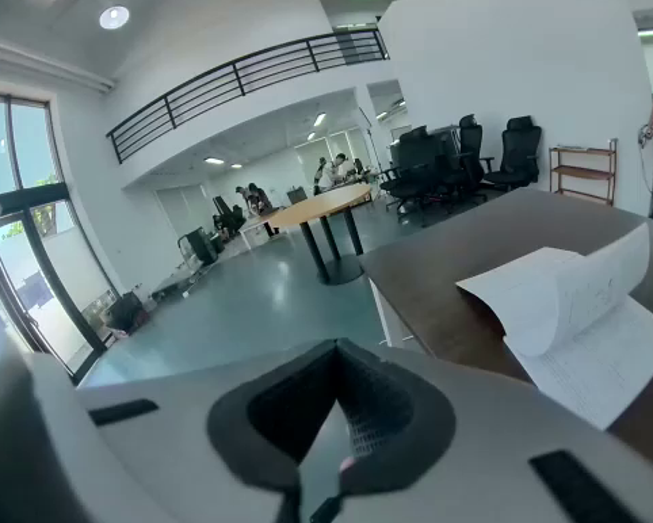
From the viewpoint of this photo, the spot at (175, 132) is 123 inches away.
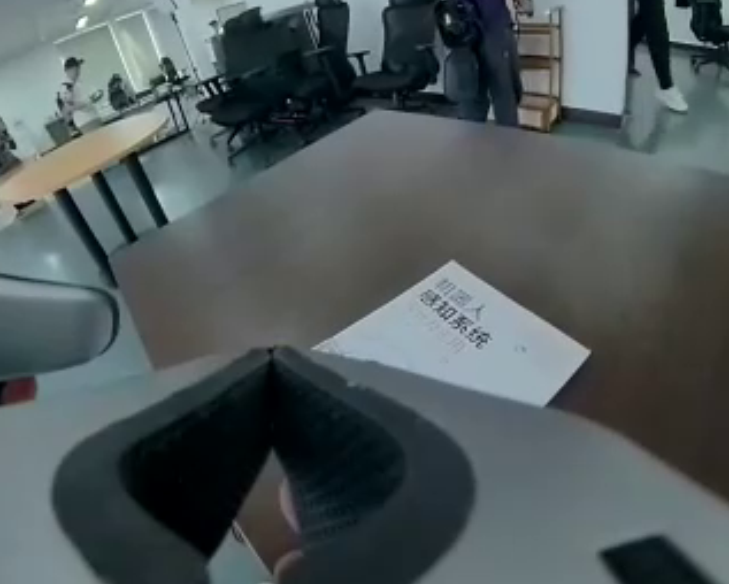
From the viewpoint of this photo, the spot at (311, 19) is 96 inches away.
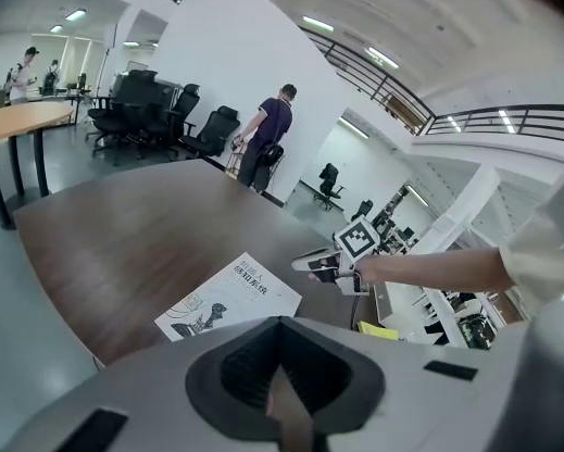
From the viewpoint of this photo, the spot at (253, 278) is 15 inches away.
